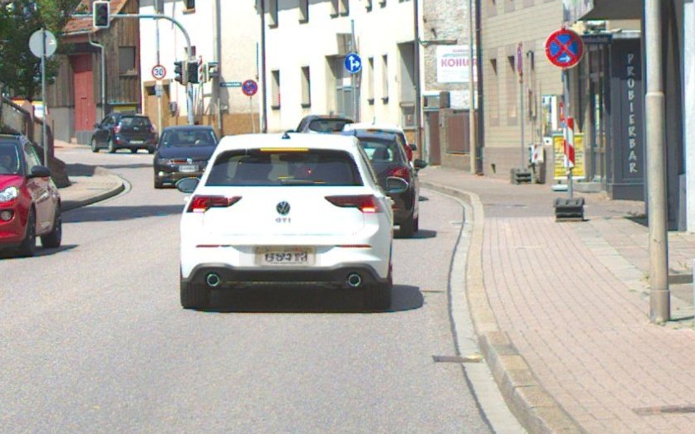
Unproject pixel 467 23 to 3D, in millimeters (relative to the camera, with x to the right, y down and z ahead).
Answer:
(3270, -5272, 77592)

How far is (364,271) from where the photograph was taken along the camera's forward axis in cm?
2234

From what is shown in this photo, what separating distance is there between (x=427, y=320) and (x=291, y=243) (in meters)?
1.27

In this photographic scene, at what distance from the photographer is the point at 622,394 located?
48.4 feet

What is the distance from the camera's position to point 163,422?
14611mm

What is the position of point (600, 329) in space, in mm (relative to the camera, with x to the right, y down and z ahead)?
(1805, 791, 20262)

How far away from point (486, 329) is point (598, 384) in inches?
222

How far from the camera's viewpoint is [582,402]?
47.4 feet

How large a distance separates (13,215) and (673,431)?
2102 cm

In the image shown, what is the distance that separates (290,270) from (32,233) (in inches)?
455

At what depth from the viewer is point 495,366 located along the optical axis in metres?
17.9

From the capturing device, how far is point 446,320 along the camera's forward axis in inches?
860

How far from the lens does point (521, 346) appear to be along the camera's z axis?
59.5ft

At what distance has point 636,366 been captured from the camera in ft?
52.9

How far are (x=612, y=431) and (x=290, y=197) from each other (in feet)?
30.7

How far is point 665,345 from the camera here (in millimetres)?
17395

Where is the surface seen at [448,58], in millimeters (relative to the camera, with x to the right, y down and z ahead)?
(2783, -4311, 77528)
